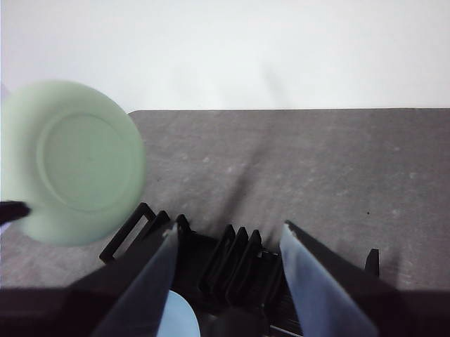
What is the lateral distance, with direction, from the gripper tips to the green plate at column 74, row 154, in cm? Count right as positive.
Answer:
-15.6
